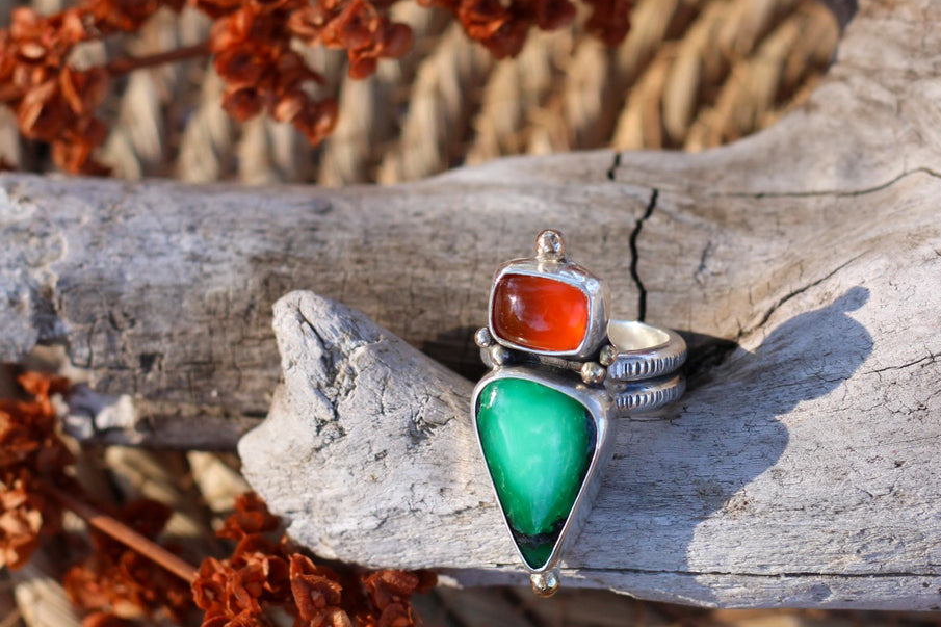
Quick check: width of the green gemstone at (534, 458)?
1.1 cm
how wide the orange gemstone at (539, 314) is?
1.0 cm
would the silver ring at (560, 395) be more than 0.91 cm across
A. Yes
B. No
A
